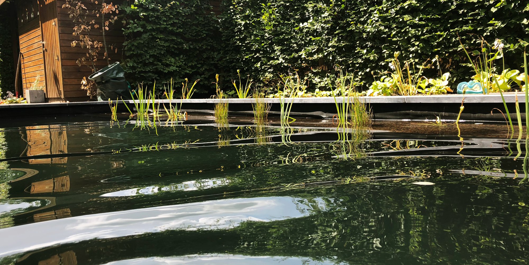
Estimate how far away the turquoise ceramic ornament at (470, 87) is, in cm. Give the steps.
Opposite edges: (457, 90), (487, 89)
Real size ≈ 33.9 cm
Size in pixels = sqrt((487 - 457)^2 + (90 - 89)^2) = 30 px
Focal length ≈ 360 px
Depth = focal length * real size / size in pixels = 360 * 33.9 / 30 = 406.8 cm
